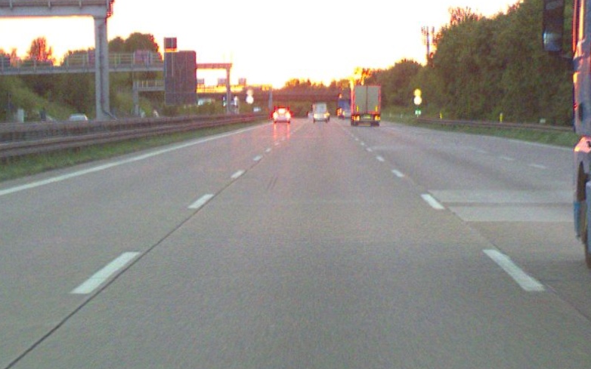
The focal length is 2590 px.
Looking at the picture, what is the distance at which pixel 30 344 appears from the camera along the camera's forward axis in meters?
16.1

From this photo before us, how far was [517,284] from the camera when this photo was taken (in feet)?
71.3

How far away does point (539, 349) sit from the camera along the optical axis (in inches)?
627

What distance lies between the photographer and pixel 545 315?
18707 millimetres

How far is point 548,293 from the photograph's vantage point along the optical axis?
68.2ft

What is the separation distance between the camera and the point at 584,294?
2080 centimetres

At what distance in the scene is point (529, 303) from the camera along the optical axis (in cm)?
1980

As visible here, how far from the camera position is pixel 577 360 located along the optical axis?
50.5 ft
